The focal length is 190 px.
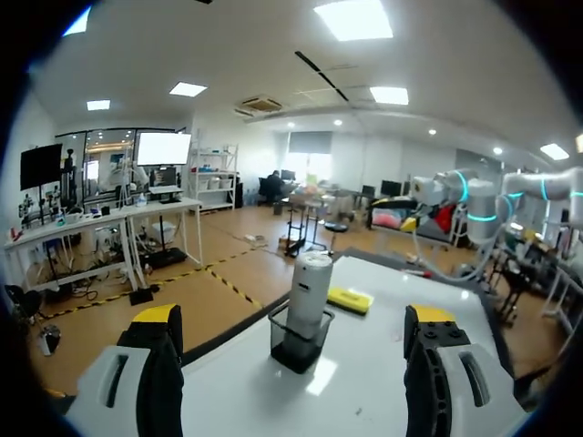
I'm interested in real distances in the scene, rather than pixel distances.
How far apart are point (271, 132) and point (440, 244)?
5587 millimetres

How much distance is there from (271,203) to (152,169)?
13.908ft

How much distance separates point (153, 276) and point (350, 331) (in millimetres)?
2060

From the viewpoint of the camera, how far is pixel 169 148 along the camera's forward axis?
163.4 centimetres

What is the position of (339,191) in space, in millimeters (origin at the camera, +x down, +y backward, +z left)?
(-823, -4632, -1074)

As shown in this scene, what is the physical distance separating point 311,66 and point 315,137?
10.368 ft

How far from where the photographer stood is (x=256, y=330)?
0.34 meters

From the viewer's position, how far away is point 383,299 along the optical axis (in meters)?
0.47

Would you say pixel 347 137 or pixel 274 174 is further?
pixel 274 174

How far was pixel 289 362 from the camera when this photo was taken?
0.25m

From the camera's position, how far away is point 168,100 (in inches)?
109.18

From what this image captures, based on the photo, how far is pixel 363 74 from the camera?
1969 mm

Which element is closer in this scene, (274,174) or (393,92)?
(393,92)

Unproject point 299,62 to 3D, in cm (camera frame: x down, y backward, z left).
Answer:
(-218.1, -190.1, -4.7)

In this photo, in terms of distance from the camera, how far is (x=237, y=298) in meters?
1.56

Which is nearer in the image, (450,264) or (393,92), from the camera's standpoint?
(393,92)

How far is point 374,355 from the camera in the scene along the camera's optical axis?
0.28m
